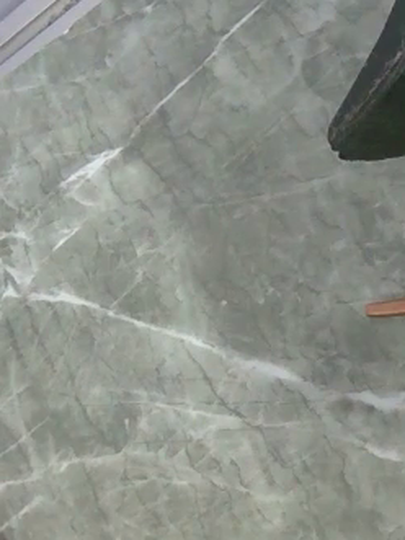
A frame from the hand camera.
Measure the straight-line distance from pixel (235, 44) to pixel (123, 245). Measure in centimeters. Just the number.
8.2
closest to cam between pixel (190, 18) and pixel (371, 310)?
pixel (371, 310)
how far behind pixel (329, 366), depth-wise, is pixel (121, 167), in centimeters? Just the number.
5.3
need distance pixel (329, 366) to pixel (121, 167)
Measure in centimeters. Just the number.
11.1
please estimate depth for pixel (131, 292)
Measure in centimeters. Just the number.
26.5
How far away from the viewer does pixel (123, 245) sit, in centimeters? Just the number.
26.9
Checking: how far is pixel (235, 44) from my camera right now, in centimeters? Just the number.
25.0
